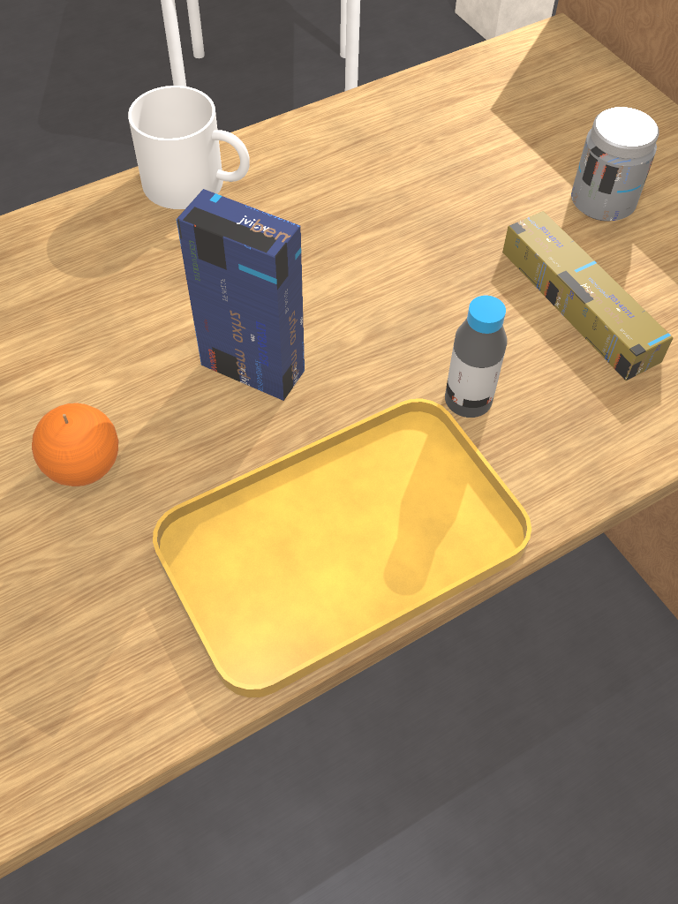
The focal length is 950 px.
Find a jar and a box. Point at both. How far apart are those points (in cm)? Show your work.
Jar: pixel (614, 163), depth ≈ 93.7 cm
Box: pixel (586, 296), depth ≈ 89.3 cm
Offset in the image plane ≈ 14.4 cm
Depth offset = 93.7 − 89.3 = 4.4 cm
Straight-line distance = √(offset in the image plane² + depth offset²) = √(14.4² + 4.4²) = 15.1 cm
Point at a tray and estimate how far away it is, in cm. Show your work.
Position in the image: (337, 544)
Opposite edges: (188, 618), (487, 461)
Apparent size = √((487 − 188)² + (618 − 461)²) = 338 px
True size ≈ 28.3 cm
Distance = focal length × true size ÷ apparent size = 950 × 28.3 ÷ 338 = 79.5 cm
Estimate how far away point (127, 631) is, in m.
0.741
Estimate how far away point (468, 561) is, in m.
0.775
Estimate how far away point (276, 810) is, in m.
1.419
